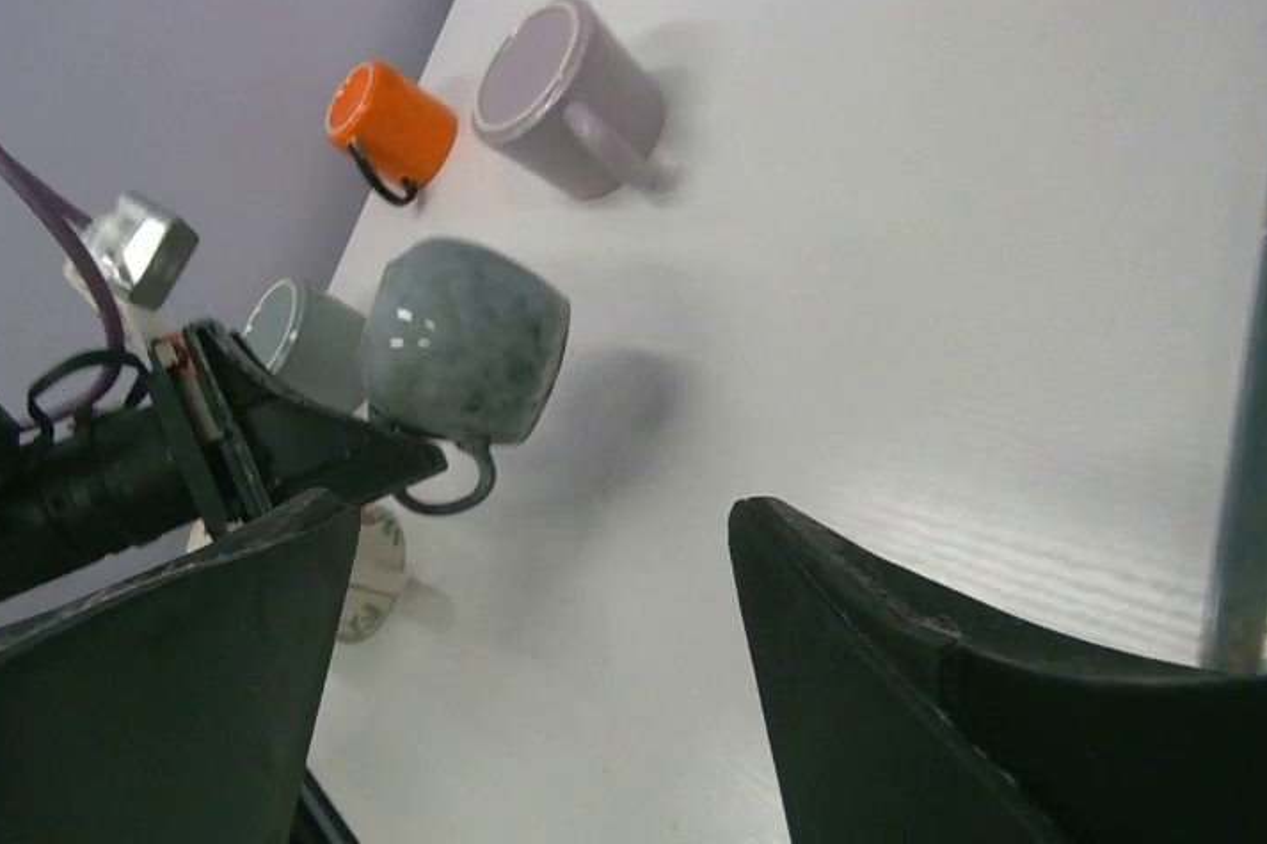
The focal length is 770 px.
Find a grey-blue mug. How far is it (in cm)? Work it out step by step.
Location: (468, 320)
Opposite edges: (361, 344), (540, 415)
Apparent span = √((540 − 361)² + (415 − 344)²) = 193 px
Actual span ≈ 8.6 cm
Depth = focal length × actual span ÷ apparent span = 770 × 8.6 ÷ 193 = 34.3 cm
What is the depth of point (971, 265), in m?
0.32
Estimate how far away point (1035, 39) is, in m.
0.33
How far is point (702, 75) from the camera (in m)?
0.48
